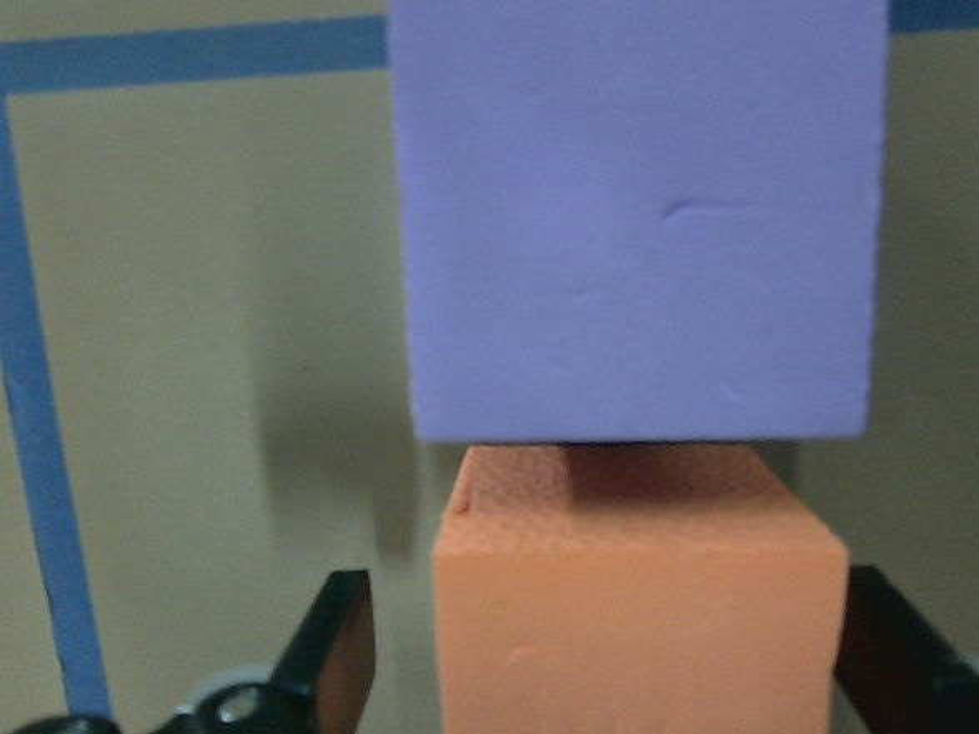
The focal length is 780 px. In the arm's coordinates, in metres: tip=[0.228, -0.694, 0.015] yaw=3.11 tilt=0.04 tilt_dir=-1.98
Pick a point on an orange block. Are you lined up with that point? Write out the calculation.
Orange block: pixel (633, 631)
Going straight down, the gripper lands at: (602, 585)
Error right in the picture ≈ 0.002 m
Error up in the picture ≈ 0.014 m, ignoring height (the point only appears below the landing spot because of the viewpoint)
Picture right, in the arm's axes = (cos(yaw), sin(yaw)) = (cos(3.11), sin(3.11)) = (-1.000, 0.032)
Picture up, in the arm's axes = (-sin(yaw), cos(yaw)) = (-0.032, -1.000)
Move = error right × picture right + error up × picture up = 0.002 × (-1.000, 0.032) + 0.014 × (-0.032, -1.000) = (-0.002, -0.014) m
Goal = tip + move = (0.228, -0.694) + (-0.002, -0.014) = (0.226, -0.708) m
Distance to move = √((-0.002)² + (-0.014)²) = 0.014 m
Lined up (within 0.02 m)? 0.014 < 0.02, so yes
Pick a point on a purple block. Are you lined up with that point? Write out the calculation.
Purple block: pixel (641, 217)
Going straight down, the gripper lands at: (602, 585)
Error right in the picture ≈ 0.003 m
Error up in the picture ≈ 0.071 m
Picture right, in the arm's axes = (cos(yaw), sin(yaw)) = (cos(3.11), sin(3.11)) = (-1.000, 0.032)
Picture up, in the arm's axes = (-sin(yaw), cos(yaw)) = (-0.032, -1.000)
Move = error right × picture right + error up × picture up = 0.003 × (-1.000, 0.032) + 0.071 × (-0.032, -1.000) = (-0.005, -0.071) m
Goal = tip + move = (0.228, -0.694) + (-0.005, -0.071) = (0.223, -0.765) m
Distance to move = √((-0.005)² + (-0.071)²) = 0.071 m
Lined up (within 0.02 m)? 0.071 ≥ 0.02, so no
